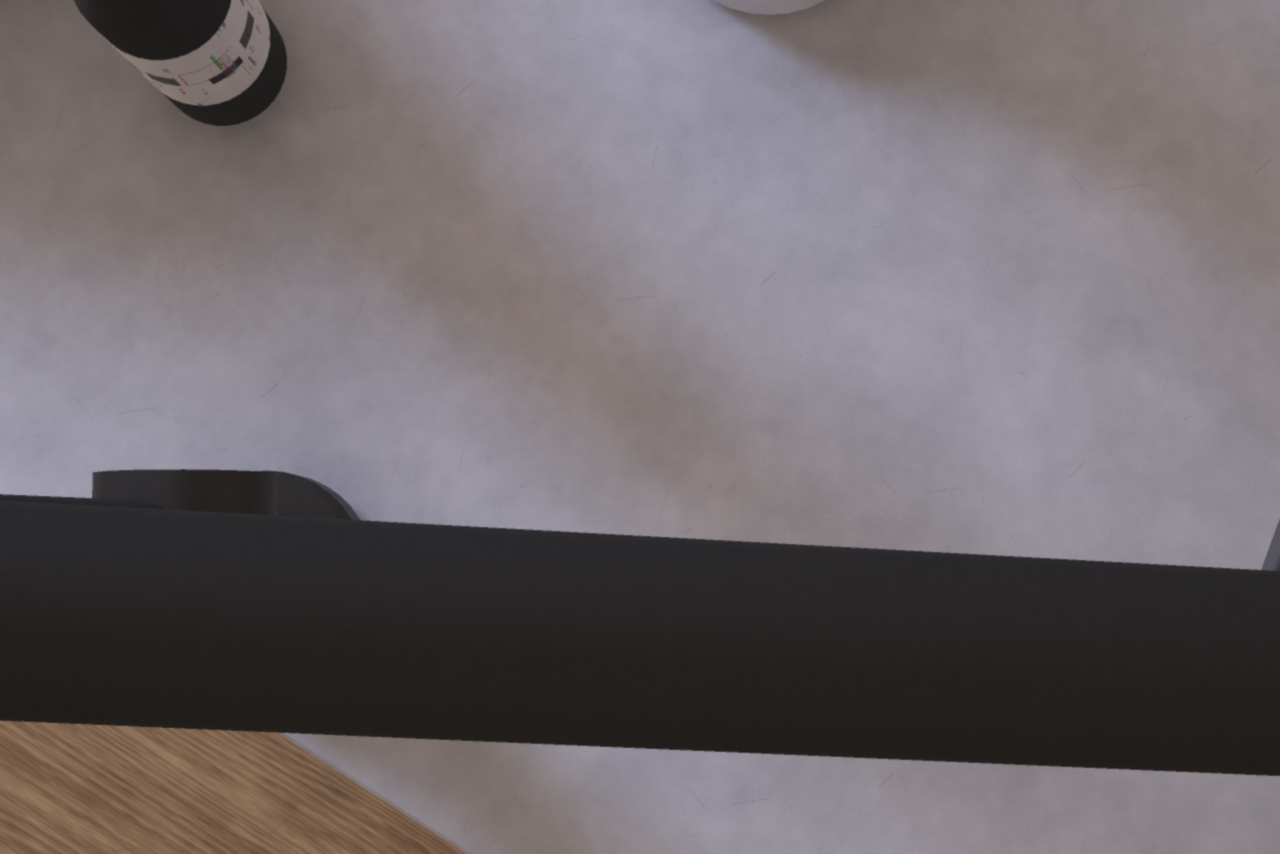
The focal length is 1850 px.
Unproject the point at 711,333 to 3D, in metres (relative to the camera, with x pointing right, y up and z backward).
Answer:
(0.033, 0.043, -0.857)

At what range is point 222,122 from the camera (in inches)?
33.73

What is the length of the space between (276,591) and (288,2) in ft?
1.685

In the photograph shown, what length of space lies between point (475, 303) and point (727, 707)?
1.491ft

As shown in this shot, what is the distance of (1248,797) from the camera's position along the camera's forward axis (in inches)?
33.12

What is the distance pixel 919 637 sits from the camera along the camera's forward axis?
1.422ft

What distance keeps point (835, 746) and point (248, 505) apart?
0.950 ft

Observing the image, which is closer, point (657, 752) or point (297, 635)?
point (297, 635)

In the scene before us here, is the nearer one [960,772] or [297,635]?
[297,635]

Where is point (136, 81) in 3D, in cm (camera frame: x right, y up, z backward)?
(-23.6, 16.2, -86.5)

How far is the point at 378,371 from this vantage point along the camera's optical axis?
856 millimetres

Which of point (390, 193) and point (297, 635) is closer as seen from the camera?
point (297, 635)

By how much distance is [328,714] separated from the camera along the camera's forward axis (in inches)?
16.81

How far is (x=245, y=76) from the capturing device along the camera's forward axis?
0.812 meters

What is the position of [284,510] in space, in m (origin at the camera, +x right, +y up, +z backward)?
(-0.157, -0.037, -0.816)

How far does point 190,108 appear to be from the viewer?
83.4cm

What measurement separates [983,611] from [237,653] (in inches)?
6.83

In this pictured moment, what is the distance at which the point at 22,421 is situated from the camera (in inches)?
33.63

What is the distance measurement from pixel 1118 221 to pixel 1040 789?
0.264 meters

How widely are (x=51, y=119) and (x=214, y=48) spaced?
5.69 inches

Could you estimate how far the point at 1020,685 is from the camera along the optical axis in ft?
1.427
